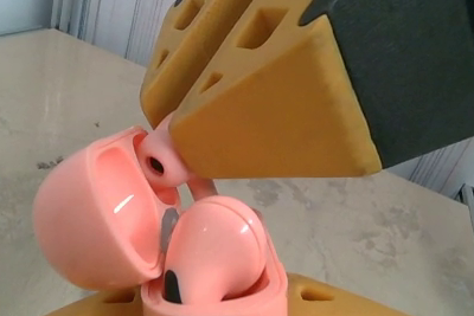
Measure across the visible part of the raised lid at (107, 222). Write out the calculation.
Physical size ≈ 2.0 cm
Edge pixels: (74, 152), (137, 285)
Apparent size = √((137 - 74)² + (285 - 152)²) = 147 px
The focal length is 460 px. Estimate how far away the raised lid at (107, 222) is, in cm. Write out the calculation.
Distance from the camera = focal length × physical size / apparent size = 460 × 2.0 / 147 = 6.3 cm
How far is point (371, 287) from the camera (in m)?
0.422
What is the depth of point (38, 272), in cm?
33.5
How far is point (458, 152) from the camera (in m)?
0.677
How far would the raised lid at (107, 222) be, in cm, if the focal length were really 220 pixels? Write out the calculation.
Distance from the camera = focal length × physical size / apparent size = 220 × 2.0 / 147 = 3.0 cm
